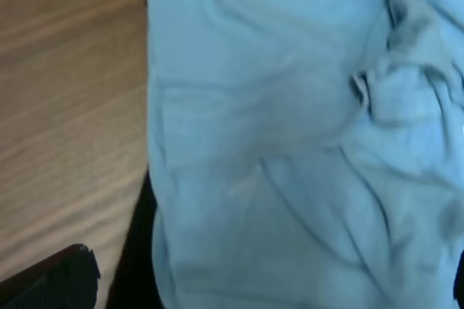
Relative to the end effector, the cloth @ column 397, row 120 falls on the right.
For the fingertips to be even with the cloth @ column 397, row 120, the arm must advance 98mm.
